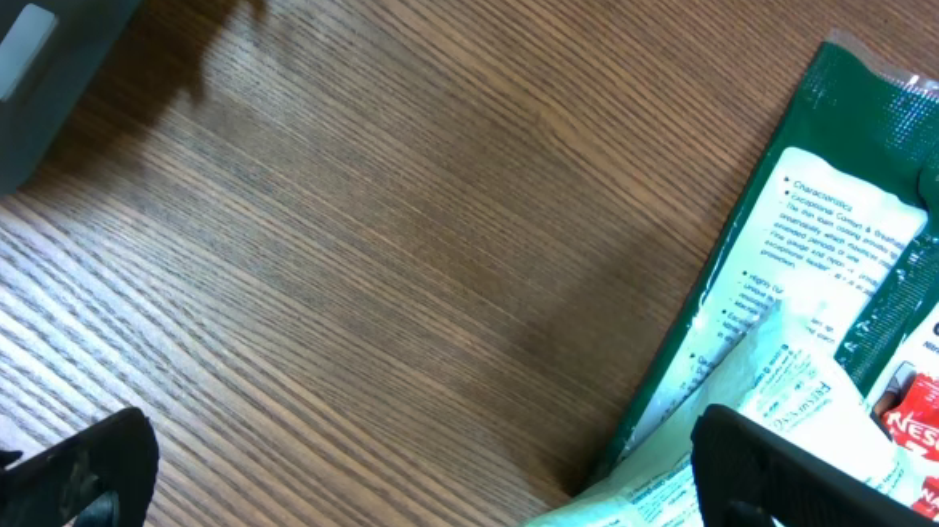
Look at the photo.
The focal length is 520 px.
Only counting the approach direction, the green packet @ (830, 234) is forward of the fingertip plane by 90 mm.
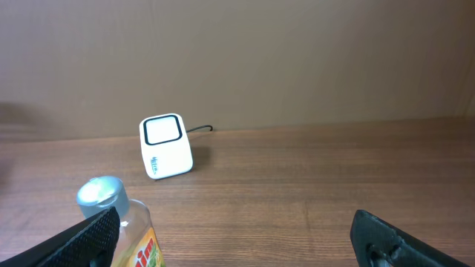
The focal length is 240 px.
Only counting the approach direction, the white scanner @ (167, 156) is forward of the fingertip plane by 318 mm.
